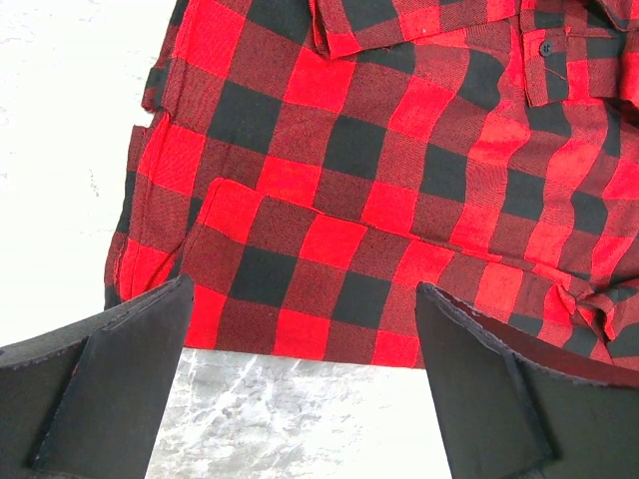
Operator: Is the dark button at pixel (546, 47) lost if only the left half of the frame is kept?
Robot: yes
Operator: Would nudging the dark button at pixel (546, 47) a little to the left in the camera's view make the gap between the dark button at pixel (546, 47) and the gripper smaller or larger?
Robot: smaller
